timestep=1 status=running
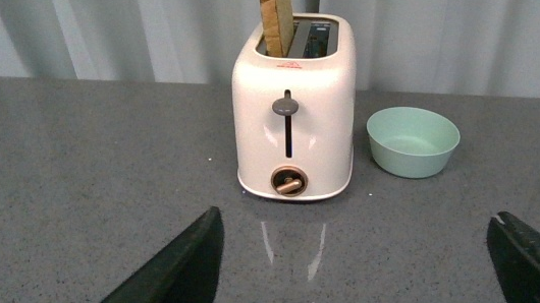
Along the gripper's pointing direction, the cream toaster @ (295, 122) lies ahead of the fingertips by 275 mm.
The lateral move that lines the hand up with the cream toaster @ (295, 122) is 29 mm left.
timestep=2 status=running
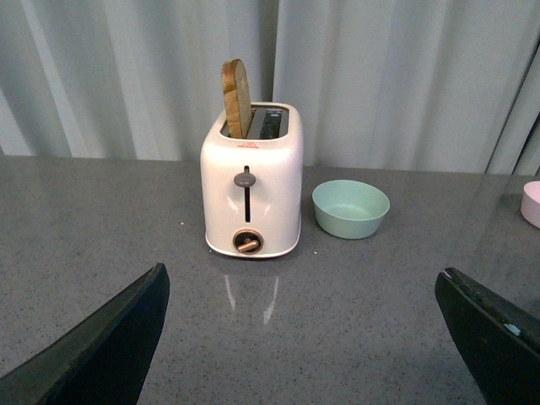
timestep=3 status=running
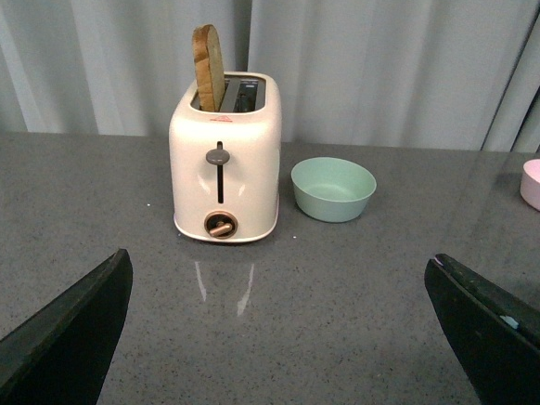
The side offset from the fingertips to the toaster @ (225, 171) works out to 27 mm left.
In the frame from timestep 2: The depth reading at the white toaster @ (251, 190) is 395 mm.
